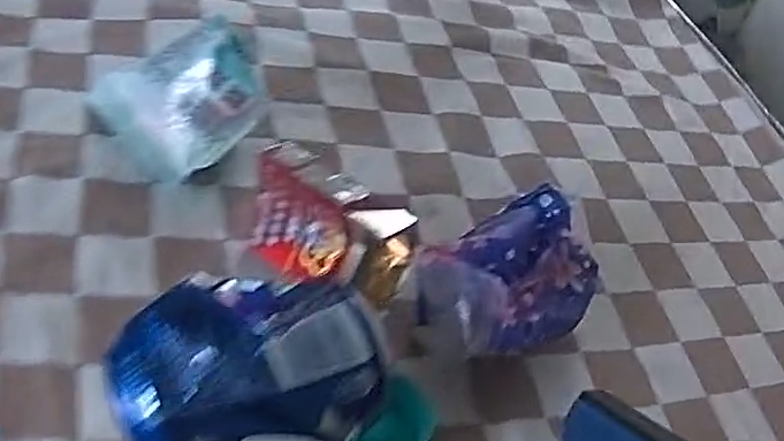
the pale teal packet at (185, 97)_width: 8.9 cm
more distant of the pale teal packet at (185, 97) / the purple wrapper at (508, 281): the pale teal packet
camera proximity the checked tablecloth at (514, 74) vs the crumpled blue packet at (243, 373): the crumpled blue packet
